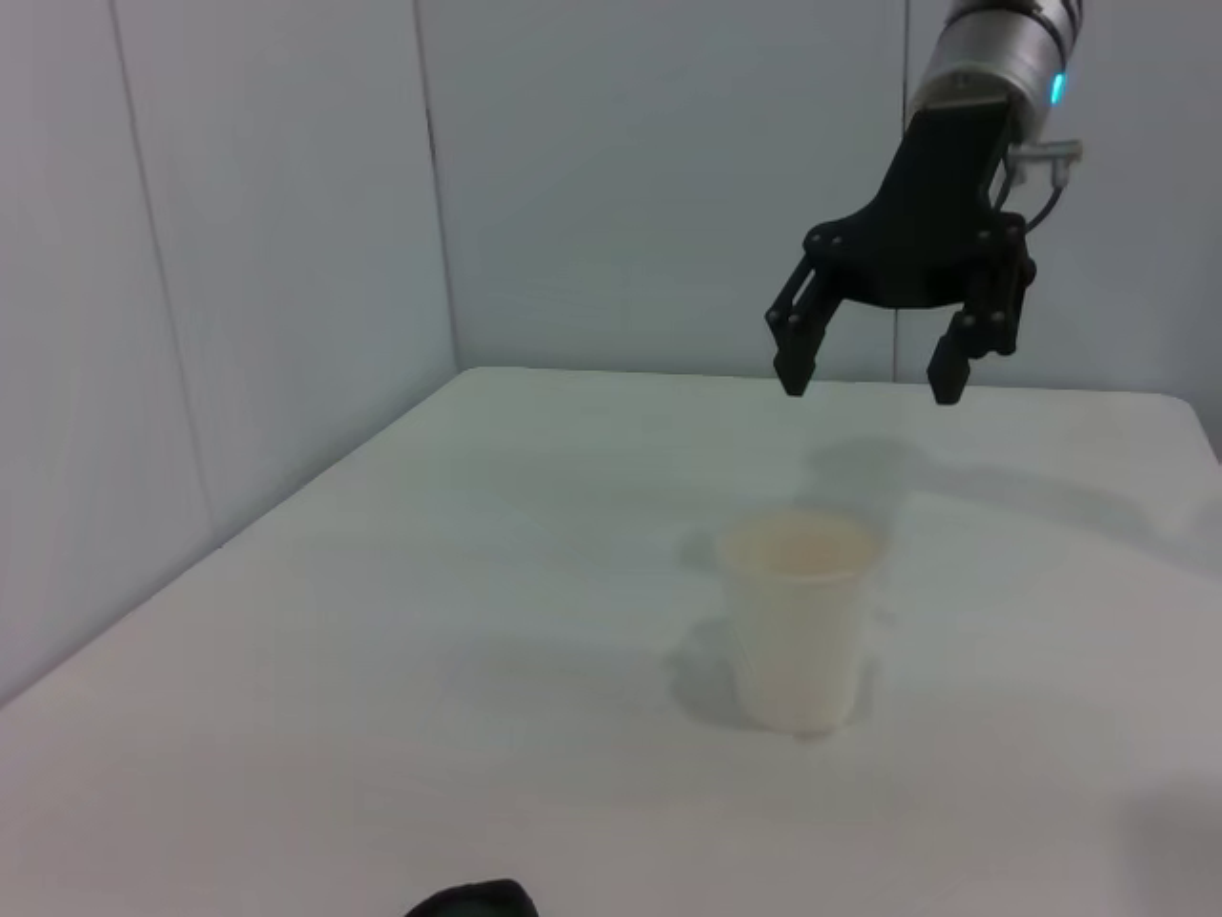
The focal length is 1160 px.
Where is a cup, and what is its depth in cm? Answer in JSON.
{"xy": [802, 619], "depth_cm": 47.6}
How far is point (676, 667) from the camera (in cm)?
56.4
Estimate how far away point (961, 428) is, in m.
0.843
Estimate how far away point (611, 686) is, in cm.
55.0
